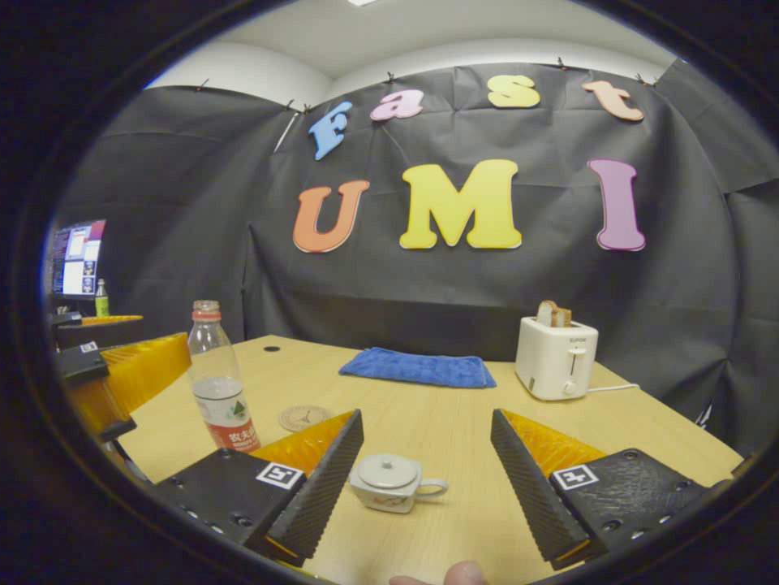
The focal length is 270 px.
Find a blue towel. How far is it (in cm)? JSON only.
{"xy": [459, 372], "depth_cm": 62.5}
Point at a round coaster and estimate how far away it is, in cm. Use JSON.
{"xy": [304, 415], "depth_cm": 38.0}
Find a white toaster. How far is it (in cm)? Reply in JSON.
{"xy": [557, 348], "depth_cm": 46.1}
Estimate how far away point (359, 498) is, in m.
0.18
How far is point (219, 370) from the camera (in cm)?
19.1
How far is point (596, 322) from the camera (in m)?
0.65
